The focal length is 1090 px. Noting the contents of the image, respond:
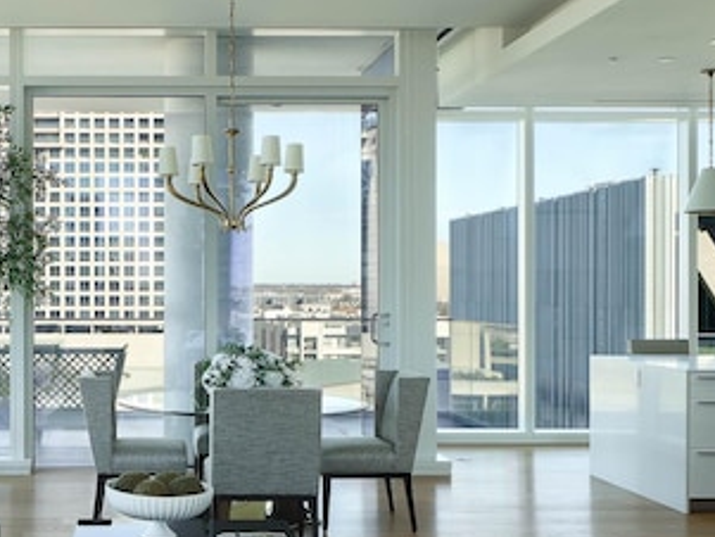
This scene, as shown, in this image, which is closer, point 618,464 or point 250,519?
point 250,519

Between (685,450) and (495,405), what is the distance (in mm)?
2836

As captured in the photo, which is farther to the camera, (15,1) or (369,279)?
(369,279)

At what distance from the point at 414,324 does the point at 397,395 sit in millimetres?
1977

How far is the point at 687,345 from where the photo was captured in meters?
8.03

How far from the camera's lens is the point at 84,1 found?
21.7ft

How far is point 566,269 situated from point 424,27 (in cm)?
278

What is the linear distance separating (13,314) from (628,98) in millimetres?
5068

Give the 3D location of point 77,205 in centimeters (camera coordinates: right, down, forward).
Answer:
(-198, -45, 757)

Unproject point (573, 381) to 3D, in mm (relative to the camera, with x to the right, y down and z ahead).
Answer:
(1773, 947, 9358)

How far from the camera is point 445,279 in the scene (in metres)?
9.39

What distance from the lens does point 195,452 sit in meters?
5.76

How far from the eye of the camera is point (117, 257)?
7605mm

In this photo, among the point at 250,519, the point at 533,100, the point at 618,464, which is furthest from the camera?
the point at 533,100

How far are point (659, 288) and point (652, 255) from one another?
28cm

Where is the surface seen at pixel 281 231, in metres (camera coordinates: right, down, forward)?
(-0.54, -0.26, 7.73)

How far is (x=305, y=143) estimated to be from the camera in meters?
7.75

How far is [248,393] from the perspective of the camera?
5054 millimetres

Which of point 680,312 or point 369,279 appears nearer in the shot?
point 369,279

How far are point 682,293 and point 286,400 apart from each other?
17.4 feet

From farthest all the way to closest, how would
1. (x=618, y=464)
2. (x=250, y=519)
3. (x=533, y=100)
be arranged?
(x=533, y=100), (x=618, y=464), (x=250, y=519)

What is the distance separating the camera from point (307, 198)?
778cm

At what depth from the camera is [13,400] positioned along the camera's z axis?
728 cm
